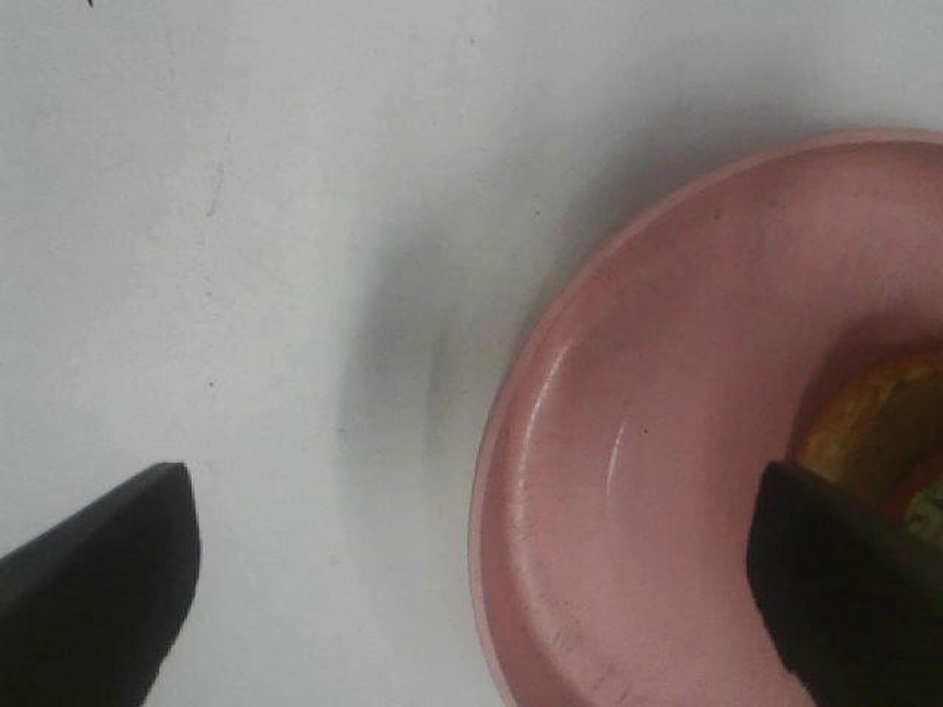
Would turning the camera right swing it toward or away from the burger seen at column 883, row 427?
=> Toward
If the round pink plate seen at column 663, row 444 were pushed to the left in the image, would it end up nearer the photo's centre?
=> Yes
